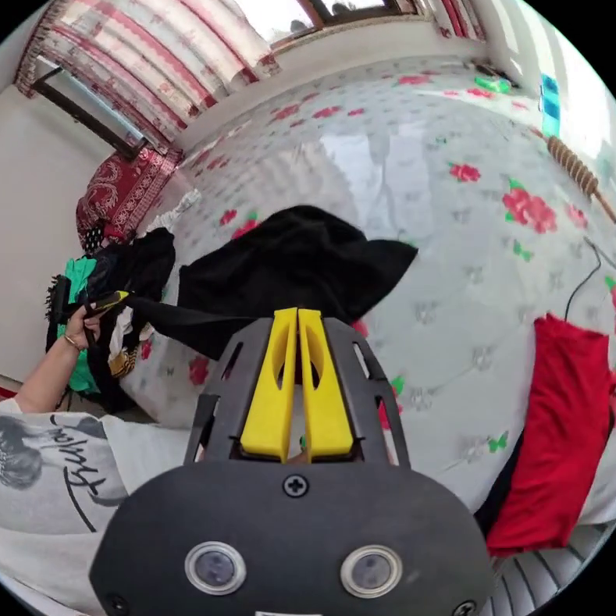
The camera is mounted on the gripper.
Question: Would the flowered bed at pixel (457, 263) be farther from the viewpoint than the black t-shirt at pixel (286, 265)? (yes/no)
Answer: no

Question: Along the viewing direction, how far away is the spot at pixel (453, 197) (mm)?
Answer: about 439 millimetres

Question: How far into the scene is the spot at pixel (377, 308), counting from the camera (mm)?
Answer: about 422 millimetres

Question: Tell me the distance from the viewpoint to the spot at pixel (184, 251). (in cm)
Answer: about 86.9 centimetres

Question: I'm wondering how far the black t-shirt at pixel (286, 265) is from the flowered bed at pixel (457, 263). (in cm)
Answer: about 39.3 centimetres

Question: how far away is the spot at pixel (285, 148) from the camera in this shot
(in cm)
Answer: about 87.1 centimetres

